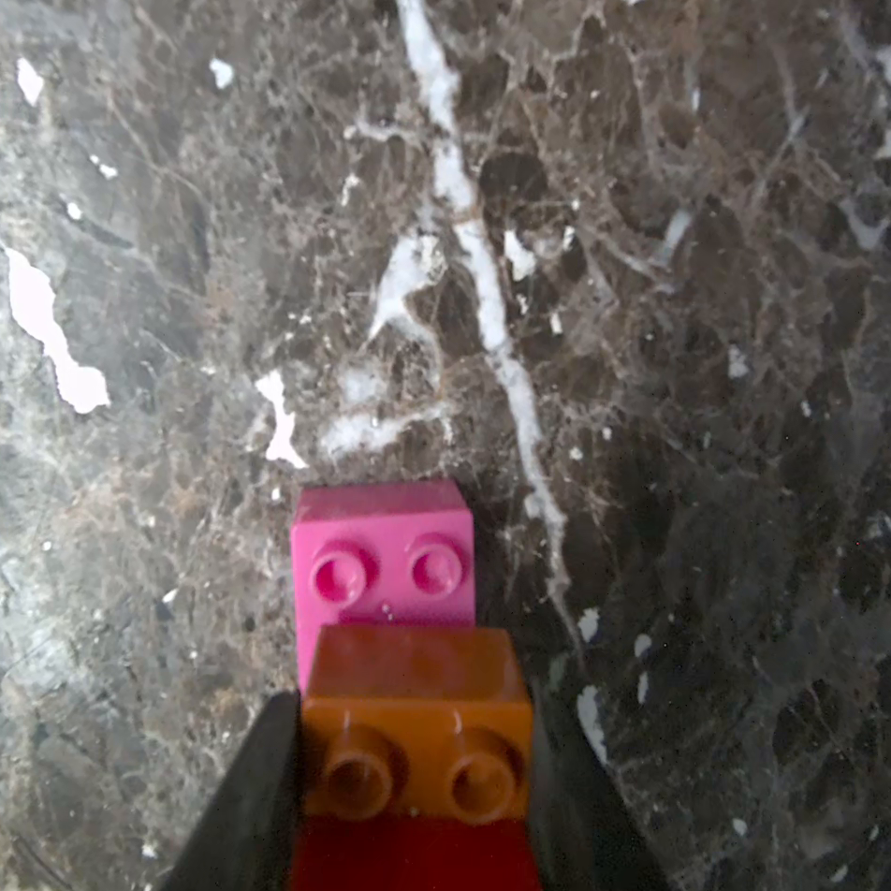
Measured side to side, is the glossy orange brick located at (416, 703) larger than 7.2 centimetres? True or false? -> false
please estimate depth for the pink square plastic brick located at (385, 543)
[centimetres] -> approximately 10.8 centimetres
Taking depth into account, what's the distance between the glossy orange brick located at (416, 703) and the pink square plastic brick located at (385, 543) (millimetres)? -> approximately 28 millimetres
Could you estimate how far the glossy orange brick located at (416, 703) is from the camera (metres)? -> approximately 0.085 metres
